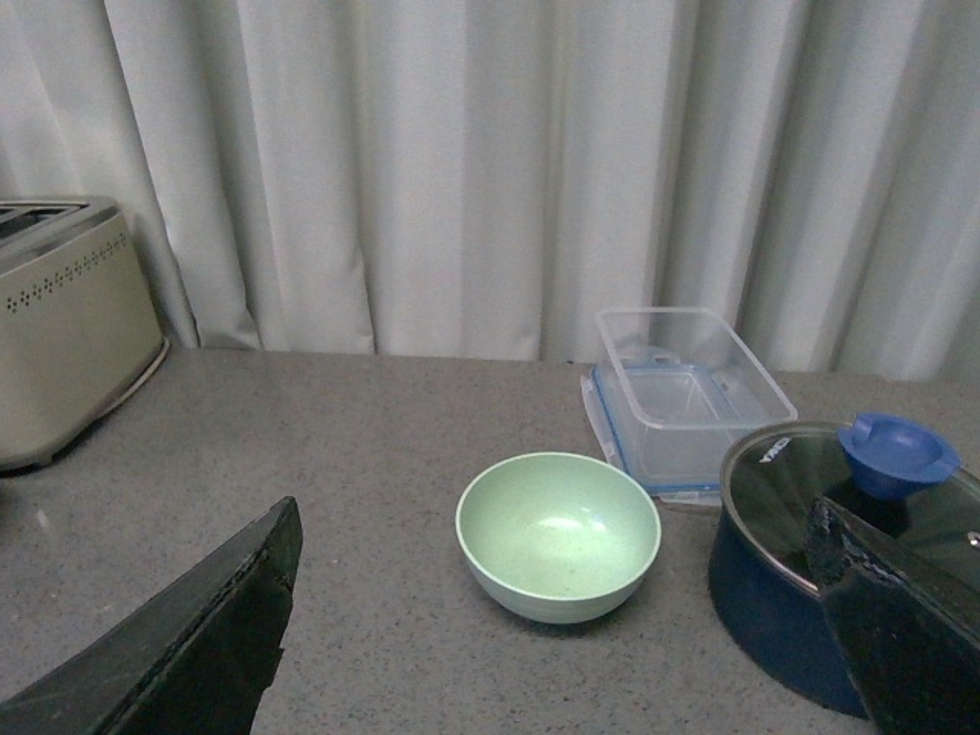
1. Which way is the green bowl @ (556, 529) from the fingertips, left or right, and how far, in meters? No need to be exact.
Maybe 0.04 m right.
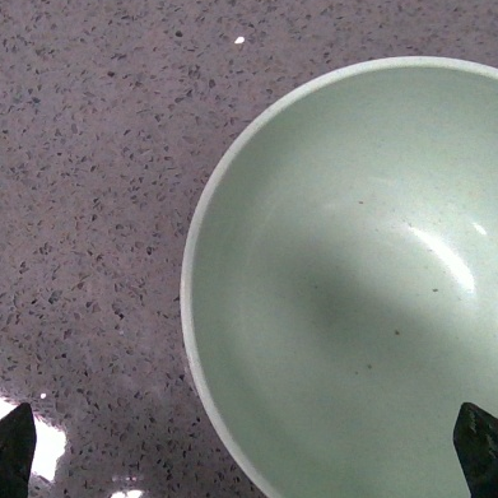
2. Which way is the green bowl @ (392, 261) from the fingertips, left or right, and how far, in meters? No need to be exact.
Maybe 0.06 m right.
